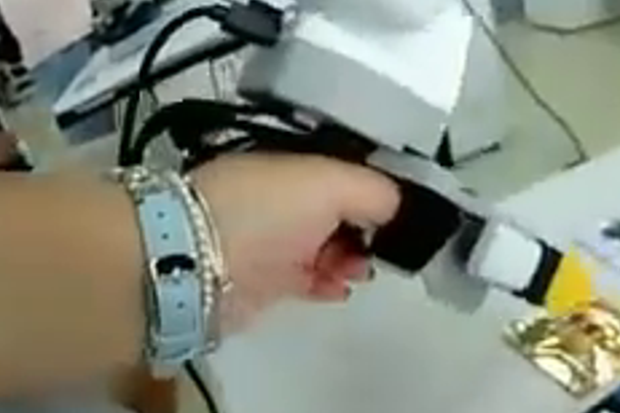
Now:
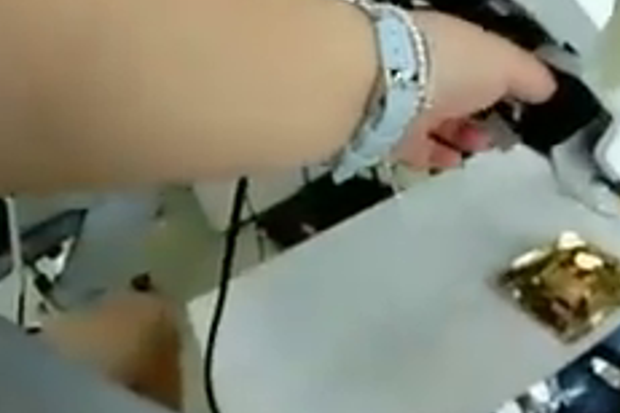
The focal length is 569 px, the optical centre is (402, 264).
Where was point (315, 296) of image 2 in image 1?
[328, 338]
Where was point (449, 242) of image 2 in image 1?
hidden
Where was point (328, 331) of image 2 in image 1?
[341, 373]
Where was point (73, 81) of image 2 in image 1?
moved
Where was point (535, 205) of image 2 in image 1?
hidden
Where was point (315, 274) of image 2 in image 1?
[328, 316]
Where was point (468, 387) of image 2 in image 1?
out of view
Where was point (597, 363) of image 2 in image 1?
out of view
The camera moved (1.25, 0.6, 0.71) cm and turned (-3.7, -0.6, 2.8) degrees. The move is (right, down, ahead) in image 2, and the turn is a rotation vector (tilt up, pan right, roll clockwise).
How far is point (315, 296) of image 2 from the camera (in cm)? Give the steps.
In image 1: (328, 338)
Lens distortion: small
Without the rotation = (328, 338) rotated by (3.7, 0.6, -2.8) degrees = (337, 304)
Disparity in x = 337 − 315 = 22 px
Pixels from centre = 337 − 402 = -65 px
Depth = (focal length × move right − pixels from centre × move ahead) ÷ disparity = (569 × 1.25 − (-65) × 0.71) ÷ 22 = (711.25 − (-46.15)) ÷ 22 = 757.4 ÷ 22 = 34.4 cm
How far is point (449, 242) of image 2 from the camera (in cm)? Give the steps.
In image 1: hidden, so can't triangulate
Depth ≈ 34.4 cm
